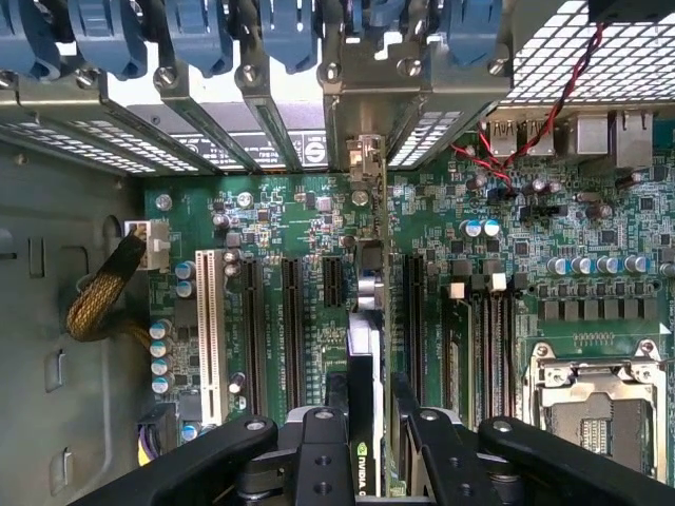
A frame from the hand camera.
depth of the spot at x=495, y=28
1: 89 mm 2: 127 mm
1

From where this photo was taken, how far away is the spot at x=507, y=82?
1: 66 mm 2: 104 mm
2

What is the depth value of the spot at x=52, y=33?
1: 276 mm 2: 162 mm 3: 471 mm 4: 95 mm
4

